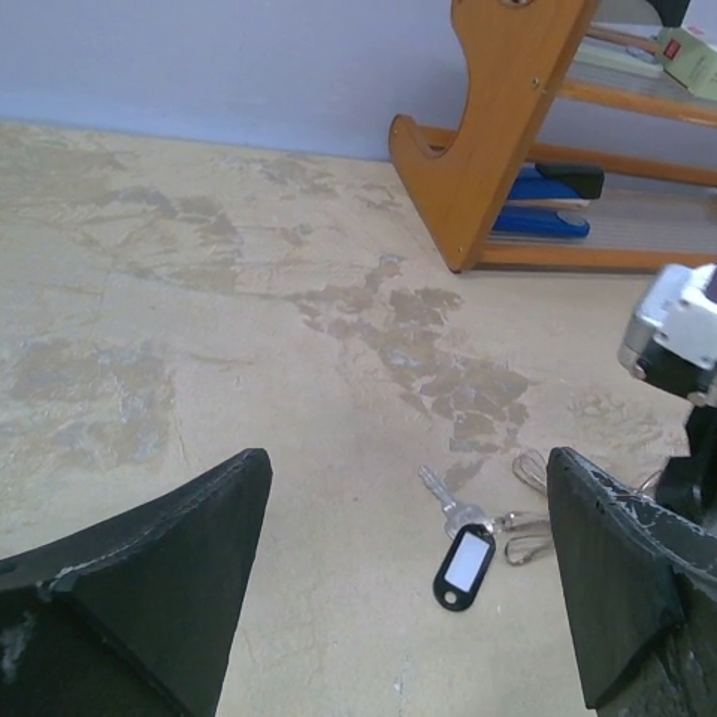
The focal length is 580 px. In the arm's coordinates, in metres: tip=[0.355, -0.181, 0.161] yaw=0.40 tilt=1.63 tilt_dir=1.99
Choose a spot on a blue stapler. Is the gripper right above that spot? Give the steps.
Blue stapler: at (542, 182)
Where the gripper would land: (313, 659)
Gap right in the image ≈ 0.132 m
Gap up in the image ≈ 0.381 m
Image right, in the arm's axes = (cos(yaw), sin(yaw)) = (cos(0.40), sin(0.40)) = (0.921, 0.389)
Image up, in the arm's axes = (-sin(yaw), cos(yaw)) = (-0.389, 0.921)
Move = gap right * image right + gap up * image up = 0.132 * (0.921, 0.389) + 0.381 * (-0.389, 0.921) = (-0.027, 0.402) m
Goal = tip + move = (0.355, -0.181) + (-0.027, 0.402) = (0.328, 0.221) m
Length of the move = sqrt((-0.027)^2 + 0.402^2) = 0.403 m
Lined up (within 0.02 m)? 0.403 >= 0.02, so no
